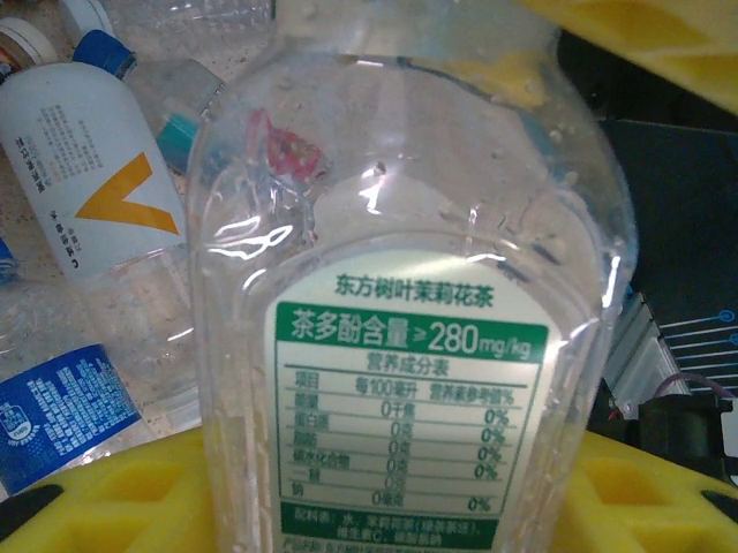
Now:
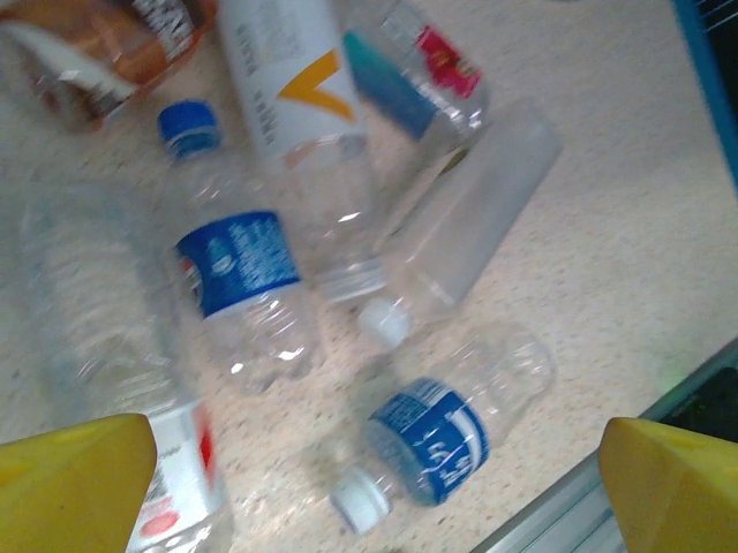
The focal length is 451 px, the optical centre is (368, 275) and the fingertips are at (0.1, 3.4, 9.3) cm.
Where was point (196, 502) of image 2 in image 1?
out of view
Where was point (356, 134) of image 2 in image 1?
[182, 243]
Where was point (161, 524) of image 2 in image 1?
out of view
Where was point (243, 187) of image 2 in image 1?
[49, 324]
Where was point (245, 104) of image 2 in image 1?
[42, 221]
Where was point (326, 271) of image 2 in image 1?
[171, 396]
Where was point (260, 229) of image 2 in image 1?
[70, 376]
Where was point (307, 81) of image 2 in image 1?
[112, 193]
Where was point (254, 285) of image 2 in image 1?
[69, 447]
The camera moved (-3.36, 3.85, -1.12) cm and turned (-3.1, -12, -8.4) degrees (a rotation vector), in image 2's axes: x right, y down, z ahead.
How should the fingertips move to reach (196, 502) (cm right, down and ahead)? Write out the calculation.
Match in image 1: out of view, so can't triangulate
Estimated depth ≈ 19.0 cm
Right of the camera ≈ -7.4 cm
Down from the camera ≈ 9.7 cm
From the fingertips = (right, down, depth) − fingertips = (-7.4, 9.7, 19.0) − (0.1, 3.4, 9.3) = (-7.5, 6.3, 9.7) cm
If I closed now, would that point be between the fingertips? no
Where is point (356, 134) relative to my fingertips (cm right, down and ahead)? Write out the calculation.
Match in image 1: (182, 243)
Lens distortion: small
With the camera's turn undone = (182, 243) rotated by (3.1, 12, 8.4) degrees = (292, 202)
Shift in y = 202 − 134 = 68 px
Pixels from centre = 202 − 275 = -73 px
Depth = (focal length × move down − pixels from centre × move ahead) ÷ shift = (451 × 3.85 − (-73) × (-1.12)) ÷ 68 = (1736.35 − 81.76) ÷ 68 = 1654.59 ÷ 68 = 24.3 cm
Right of the camera = (x − centre x) × depth ÷ focal length = (356 − 368) × 24.3 ÷ 451 = -0.6 cm
Down from the camera = (y − centre y) × depth ÷ focal length = (134 − 275) × 24.3 ÷ 451 = -7.6 cm
From the fingertips = (right, down, depth) − fingertips = (-0.6, -7.6, 24.3) − (0.1, 3.4, 9.3) = (-0.7, -11.0, 15.0) cm
If I closed now, would that point be between the fingertips? no
